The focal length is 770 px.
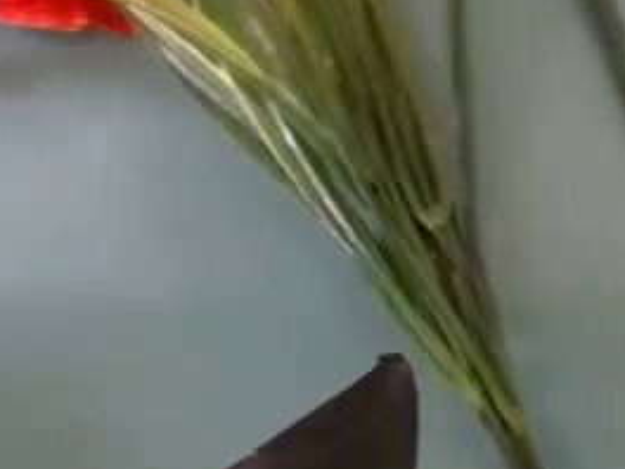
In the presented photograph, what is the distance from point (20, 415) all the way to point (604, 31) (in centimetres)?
15.9

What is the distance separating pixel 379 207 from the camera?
0.159 m

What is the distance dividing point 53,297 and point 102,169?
0.103ft

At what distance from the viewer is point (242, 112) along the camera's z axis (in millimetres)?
169

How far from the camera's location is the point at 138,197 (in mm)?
188

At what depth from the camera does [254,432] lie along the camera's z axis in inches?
7.11

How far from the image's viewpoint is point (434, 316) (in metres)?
0.160

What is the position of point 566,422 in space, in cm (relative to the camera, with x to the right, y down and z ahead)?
(5.7, 4.2, 16.4)

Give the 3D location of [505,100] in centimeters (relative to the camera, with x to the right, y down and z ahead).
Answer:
(4.3, -3.0, 16.8)

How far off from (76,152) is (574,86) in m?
0.114

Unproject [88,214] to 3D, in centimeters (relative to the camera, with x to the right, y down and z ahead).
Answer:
(-4.9, -0.4, 19.0)

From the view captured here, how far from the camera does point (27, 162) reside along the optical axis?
194mm

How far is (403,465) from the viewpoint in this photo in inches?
3.64

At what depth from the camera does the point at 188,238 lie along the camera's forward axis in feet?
0.606

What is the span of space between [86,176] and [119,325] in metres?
0.035

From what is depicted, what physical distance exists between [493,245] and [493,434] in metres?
0.042

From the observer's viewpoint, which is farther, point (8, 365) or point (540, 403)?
point (8, 365)

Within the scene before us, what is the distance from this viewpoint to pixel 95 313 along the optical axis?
0.190 metres

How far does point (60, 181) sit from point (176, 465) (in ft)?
0.229

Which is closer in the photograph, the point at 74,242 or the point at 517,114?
the point at 517,114

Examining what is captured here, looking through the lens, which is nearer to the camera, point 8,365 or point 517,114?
point 517,114
